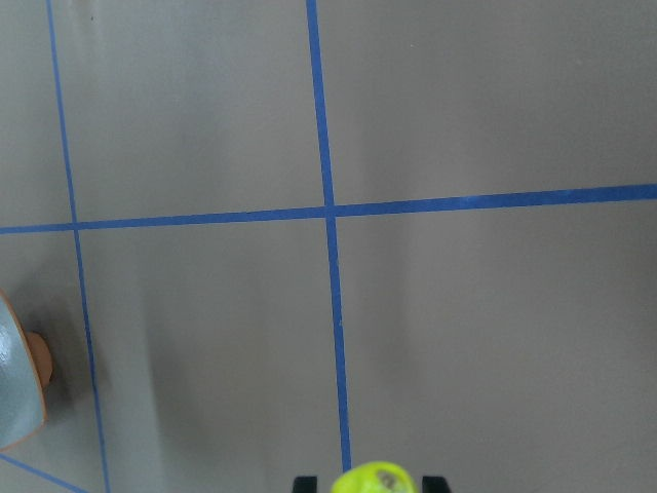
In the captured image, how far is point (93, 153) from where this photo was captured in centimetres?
59.4

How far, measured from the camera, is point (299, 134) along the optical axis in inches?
17.13

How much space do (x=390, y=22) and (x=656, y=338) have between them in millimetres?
300

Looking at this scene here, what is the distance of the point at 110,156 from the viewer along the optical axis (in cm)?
57.8

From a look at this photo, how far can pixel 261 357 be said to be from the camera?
1.611ft

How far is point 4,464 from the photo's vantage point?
82.7 centimetres

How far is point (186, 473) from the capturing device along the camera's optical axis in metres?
0.575

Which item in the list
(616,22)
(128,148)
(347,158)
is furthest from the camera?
(128,148)

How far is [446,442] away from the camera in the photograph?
0.396 meters

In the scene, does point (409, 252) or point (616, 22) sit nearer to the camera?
point (616, 22)

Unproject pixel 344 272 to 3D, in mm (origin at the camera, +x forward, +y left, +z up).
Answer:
(427, -14, -25)

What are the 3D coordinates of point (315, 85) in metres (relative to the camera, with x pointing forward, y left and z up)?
(0.421, 0.012, 0.141)

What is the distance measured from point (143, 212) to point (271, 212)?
190 mm

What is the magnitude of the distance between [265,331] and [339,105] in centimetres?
23.3

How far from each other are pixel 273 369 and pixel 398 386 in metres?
0.137

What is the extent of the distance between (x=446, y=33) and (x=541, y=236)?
0.550ft

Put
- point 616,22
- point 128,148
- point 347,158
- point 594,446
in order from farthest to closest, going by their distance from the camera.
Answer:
1. point 128,148
2. point 347,158
3. point 594,446
4. point 616,22

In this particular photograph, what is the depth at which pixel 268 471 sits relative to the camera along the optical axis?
0.505 m

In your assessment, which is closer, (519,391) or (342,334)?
(519,391)

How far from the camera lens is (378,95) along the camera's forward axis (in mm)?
391

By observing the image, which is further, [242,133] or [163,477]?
[163,477]

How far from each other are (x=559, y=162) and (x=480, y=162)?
0.176ft

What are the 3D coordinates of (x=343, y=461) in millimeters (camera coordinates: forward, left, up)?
(452, -14, -207)
